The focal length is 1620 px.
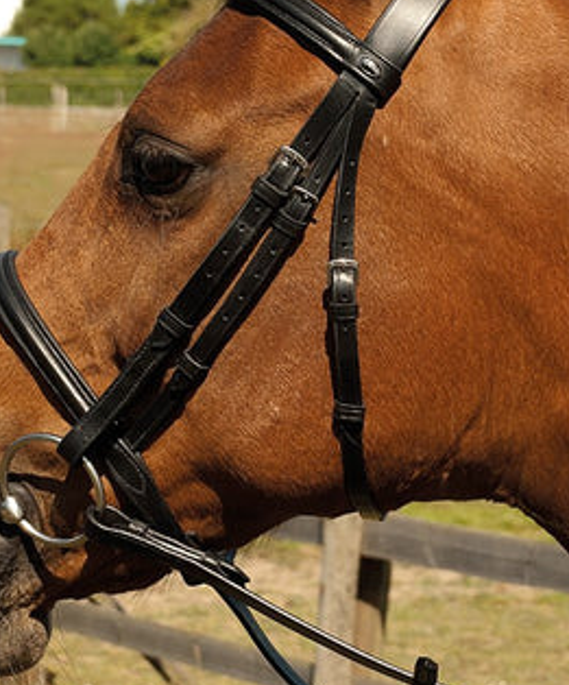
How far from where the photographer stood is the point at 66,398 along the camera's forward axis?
228cm

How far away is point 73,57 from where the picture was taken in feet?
207

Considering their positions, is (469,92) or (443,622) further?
(443,622)

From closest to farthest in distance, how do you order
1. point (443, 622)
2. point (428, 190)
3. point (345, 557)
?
point (428, 190) → point (345, 557) → point (443, 622)

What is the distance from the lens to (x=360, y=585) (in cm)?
664

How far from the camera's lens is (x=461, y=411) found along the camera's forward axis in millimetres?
2215

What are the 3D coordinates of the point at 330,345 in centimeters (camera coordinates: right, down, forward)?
(6, 0, 218)

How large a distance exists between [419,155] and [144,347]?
0.46 metres

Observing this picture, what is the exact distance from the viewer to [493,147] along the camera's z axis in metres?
2.16

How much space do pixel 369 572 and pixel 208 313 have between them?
4523 millimetres

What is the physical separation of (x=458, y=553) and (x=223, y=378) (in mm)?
3982

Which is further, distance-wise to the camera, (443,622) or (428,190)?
(443,622)

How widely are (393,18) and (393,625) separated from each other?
695 cm

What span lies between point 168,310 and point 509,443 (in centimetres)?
50

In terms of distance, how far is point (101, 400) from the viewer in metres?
2.25

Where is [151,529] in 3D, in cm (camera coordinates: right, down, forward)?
(-19, 27, 232)

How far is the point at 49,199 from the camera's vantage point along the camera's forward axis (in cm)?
2818

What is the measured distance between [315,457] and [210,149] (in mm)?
447

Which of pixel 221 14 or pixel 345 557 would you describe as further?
pixel 345 557

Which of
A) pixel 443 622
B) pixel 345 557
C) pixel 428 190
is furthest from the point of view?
pixel 443 622

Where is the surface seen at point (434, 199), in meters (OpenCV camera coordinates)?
(0.20, -0.19, 2.16)

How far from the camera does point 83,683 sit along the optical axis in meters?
7.74

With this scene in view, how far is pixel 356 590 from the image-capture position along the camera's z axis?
6.54 metres
